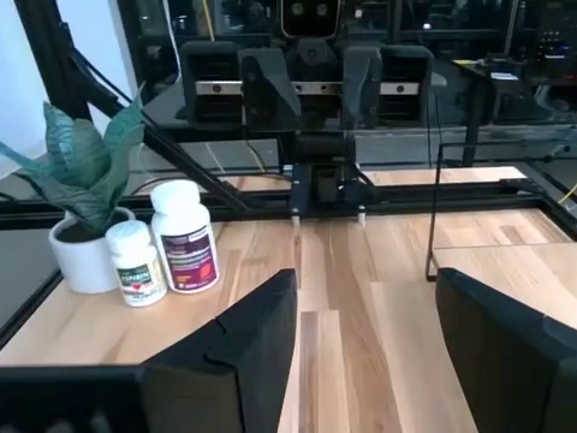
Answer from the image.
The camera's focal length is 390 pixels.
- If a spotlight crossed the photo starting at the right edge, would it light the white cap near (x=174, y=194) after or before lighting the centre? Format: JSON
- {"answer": "after"}
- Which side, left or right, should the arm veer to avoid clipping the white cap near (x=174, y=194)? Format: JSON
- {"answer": "right"}
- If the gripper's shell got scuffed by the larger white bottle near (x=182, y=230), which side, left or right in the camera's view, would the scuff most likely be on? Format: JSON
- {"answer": "left"}
